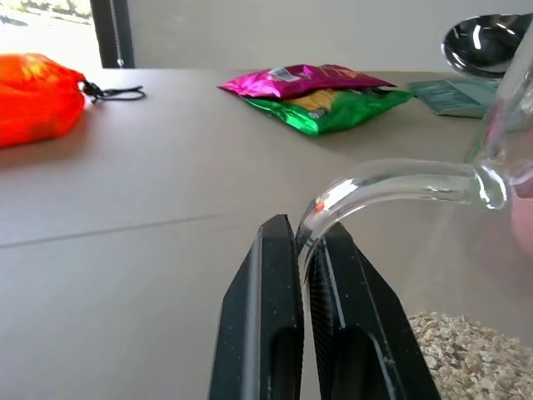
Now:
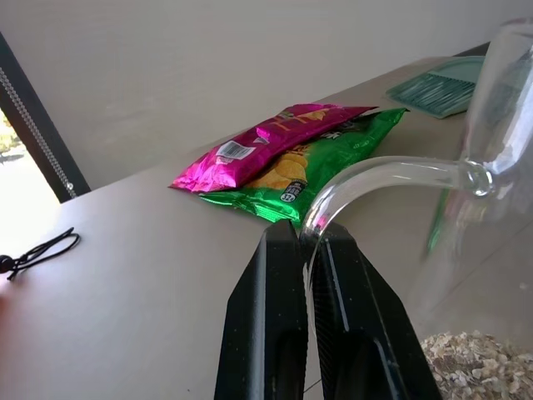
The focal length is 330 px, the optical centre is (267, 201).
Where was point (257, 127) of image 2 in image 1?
[305, 66]
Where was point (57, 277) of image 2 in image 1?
[130, 113]
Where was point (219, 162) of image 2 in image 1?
[270, 78]
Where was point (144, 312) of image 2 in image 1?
[199, 147]
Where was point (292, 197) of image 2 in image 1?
[317, 116]
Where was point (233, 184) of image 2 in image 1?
[278, 95]
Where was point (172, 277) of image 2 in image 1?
[220, 136]
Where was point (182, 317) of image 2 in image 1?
[226, 156]
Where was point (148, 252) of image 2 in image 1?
[201, 119]
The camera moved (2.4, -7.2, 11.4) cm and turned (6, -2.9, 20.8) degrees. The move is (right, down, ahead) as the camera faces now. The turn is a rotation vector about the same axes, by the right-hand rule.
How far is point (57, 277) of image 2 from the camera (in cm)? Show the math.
In image 1: (130, 113)
Lens distortion: small
With the camera's turn undone = (130, 113) rotated by (-6, 2.9, -20.8) degrees = (135, 199)
Parallax in x = 135 - 57 = 78 px
Pixels from centre = 135 - 267 = -132 px
Depth = (focal length * move right - pixels from centre * move ahead) / parallax = (330 * 2.4 - (-132) * 11.4) / 78 = (792 - (-1504.8)) / 78 = 2296.8 / 78 = 29.4 cm
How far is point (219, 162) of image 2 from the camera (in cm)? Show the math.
In image 1: (270, 78)
Lens distortion: small
With the camera's turn undone = (270, 78) rotated by (-6, 2.9, -20.8) degrees = (250, 119)
Parallax in y = 119 - 162 = -43 px
Pixels from centre = 119 - 201 = -82 px
Depth = (focal length * move down - pixels from centre * move ahead) / parallax = (330 * (-7.2) - (-82) * 11.4) / (-43) = (-2376 - (-934.8)) / (-43) = -1441.2 / (-43) = 33.5 cm
